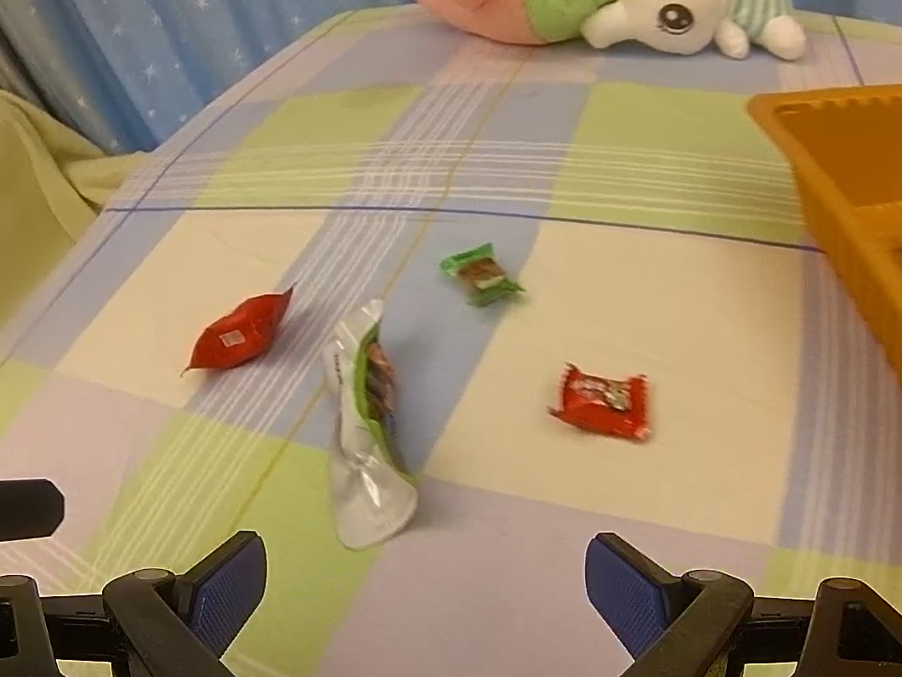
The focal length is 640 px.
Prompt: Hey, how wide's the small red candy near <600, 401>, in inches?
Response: 0.9

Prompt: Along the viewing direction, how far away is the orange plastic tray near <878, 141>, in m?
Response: 0.263

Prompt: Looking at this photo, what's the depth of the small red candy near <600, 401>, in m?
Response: 0.248

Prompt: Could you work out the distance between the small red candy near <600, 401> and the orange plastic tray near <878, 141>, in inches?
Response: 8.9

